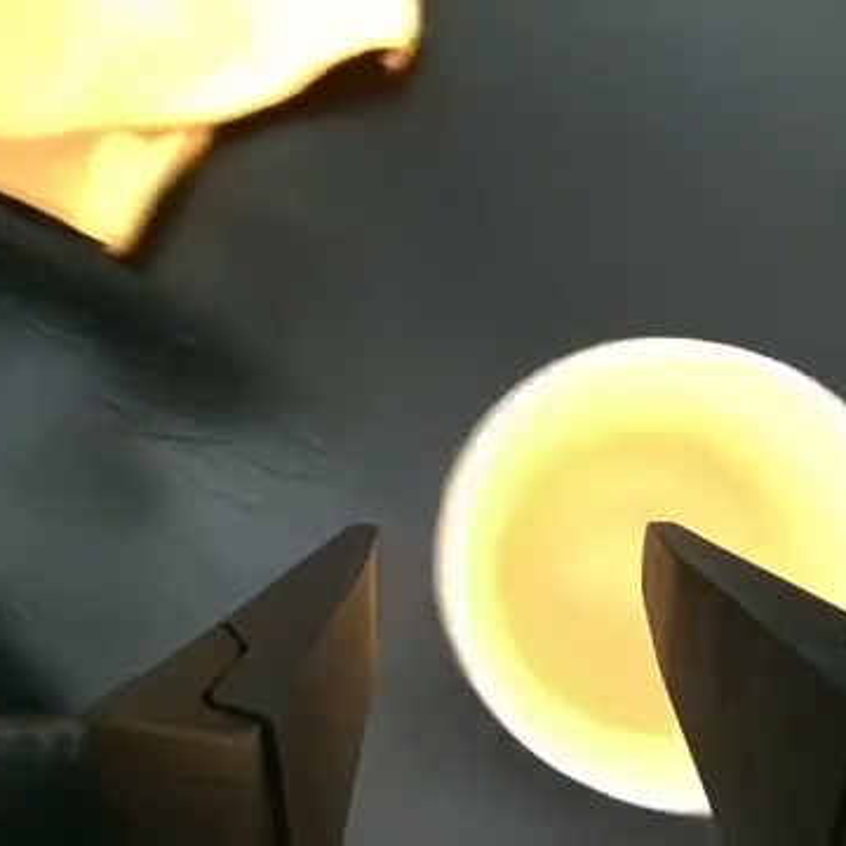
How far across, left or right, is the orange-yellow cloth near 71,92 from the jaws? (in m) Answer in a sentence.
The lateral offset of the orange-yellow cloth near 71,92 from the gripper fingertips is 0.13 m left.
From the fingertips, how far forward (along the gripper axis) is the orange-yellow cloth near 71,92? (in m) Answer in a sentence.
To be level with the orange-yellow cloth near 71,92, the gripper must still advance 0.18 m.
in the cam frame, jaws up or down toward the orange-yellow cloth near 71,92
Answer in a sentence.
To point right at the orange-yellow cloth near 71,92, the image-frame shift for the gripper is up.
